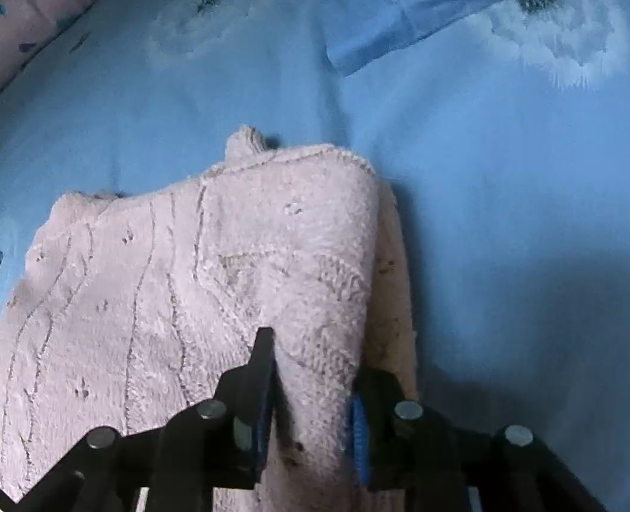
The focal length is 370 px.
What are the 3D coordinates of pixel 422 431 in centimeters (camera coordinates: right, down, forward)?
(2.4, 3.9, 7.2)

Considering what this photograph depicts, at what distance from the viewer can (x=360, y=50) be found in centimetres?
18.9

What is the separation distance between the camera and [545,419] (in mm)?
106

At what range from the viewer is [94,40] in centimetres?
41.4

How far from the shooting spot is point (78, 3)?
50.0 cm

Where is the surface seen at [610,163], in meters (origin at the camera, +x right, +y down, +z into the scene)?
(0.134, -0.040, 0.120)

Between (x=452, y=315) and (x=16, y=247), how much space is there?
39.2cm

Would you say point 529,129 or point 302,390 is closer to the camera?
point 302,390

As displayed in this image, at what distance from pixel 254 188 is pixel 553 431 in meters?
0.162

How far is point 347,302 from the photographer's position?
11.2 centimetres

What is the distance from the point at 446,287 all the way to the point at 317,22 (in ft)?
0.651

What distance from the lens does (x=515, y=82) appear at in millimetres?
150

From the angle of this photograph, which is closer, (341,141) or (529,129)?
(529,129)

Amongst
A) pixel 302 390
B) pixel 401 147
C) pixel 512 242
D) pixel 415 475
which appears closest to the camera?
pixel 415 475

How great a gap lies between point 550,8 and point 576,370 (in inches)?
8.12

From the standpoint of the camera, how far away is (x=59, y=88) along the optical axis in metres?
0.396

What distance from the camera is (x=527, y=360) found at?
0.378 ft

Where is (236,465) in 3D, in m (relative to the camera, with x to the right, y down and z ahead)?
(-0.016, 0.045, 0.067)

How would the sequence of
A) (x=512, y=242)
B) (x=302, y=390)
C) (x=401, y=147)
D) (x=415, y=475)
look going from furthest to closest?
(x=401, y=147) > (x=512, y=242) > (x=302, y=390) > (x=415, y=475)

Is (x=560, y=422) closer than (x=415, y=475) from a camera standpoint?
No

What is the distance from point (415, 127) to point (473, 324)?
95 mm

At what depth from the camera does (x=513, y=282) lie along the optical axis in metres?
0.125

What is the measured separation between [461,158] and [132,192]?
0.206 metres
